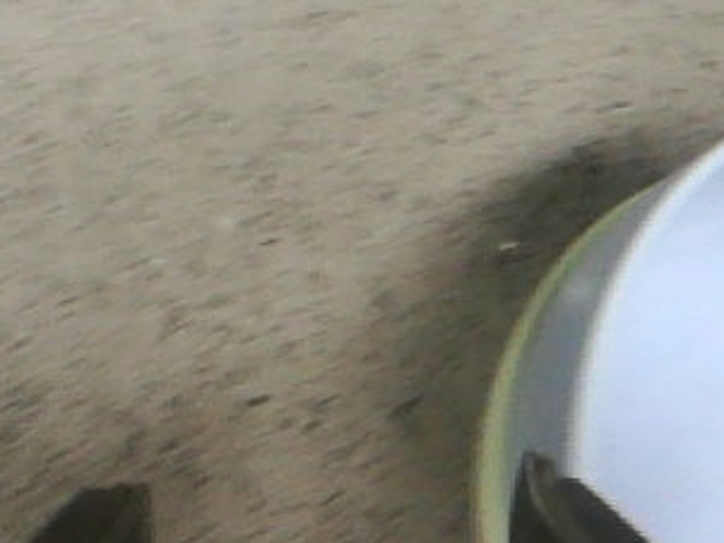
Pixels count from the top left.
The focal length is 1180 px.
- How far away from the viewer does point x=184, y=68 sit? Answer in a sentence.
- I'd estimate 263 millimetres.
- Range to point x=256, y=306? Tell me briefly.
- 252 millimetres from the camera.
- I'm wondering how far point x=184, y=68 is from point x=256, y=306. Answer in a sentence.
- That's roughly 56 millimetres.
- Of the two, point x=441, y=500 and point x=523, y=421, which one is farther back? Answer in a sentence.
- I'd go with point x=441, y=500.
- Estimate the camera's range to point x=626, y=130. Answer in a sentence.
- That's 282 millimetres.
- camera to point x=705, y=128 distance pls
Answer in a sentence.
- The depth is 286 millimetres.
